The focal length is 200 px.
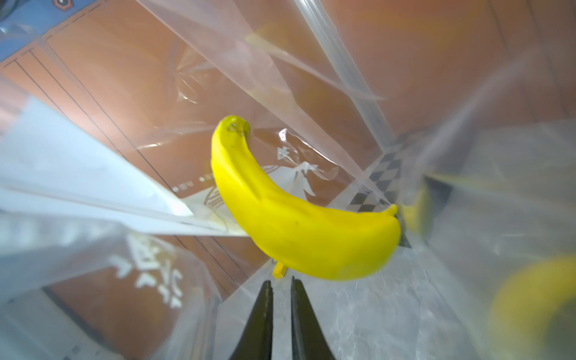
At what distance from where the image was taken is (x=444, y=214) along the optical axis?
32.6cm

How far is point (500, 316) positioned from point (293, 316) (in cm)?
25.6

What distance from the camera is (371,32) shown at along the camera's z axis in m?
0.53

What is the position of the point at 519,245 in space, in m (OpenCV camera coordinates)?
(0.274, 0.075, 0.232)

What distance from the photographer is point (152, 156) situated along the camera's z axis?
21.61 inches

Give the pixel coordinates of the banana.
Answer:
(289, 217)

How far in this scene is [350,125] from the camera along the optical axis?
0.68m

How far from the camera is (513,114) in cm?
38.6

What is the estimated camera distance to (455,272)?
25.3cm

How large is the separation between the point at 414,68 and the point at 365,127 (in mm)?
221

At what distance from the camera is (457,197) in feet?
1.10

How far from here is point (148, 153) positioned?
546 millimetres

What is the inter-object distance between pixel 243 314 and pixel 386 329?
320 mm

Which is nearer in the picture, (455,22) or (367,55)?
(455,22)

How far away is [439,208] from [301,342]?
375 mm

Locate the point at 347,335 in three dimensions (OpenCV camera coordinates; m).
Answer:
(0.090, 0.204, 0.276)

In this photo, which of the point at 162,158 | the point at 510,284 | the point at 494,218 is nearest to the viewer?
the point at 510,284

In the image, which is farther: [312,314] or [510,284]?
[510,284]
